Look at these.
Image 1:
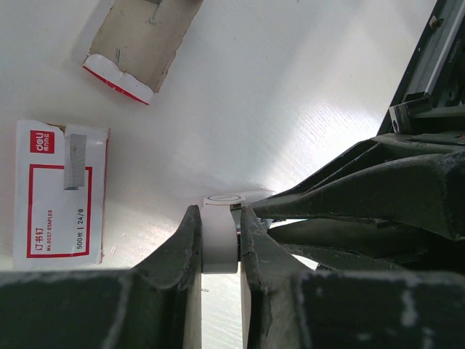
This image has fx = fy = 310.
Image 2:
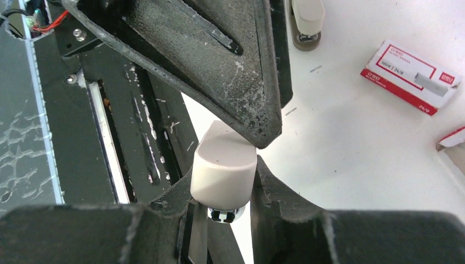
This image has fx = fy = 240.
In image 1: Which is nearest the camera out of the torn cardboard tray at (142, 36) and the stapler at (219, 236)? The stapler is in front.
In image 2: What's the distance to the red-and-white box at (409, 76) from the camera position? Somewhere near 19.7 cm.
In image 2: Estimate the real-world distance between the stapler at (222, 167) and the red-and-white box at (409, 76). Around 19.7 cm, point to point.
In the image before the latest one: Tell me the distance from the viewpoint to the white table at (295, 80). 23.4 cm from the camera.
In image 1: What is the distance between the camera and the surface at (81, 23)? 15.6 cm from the camera.
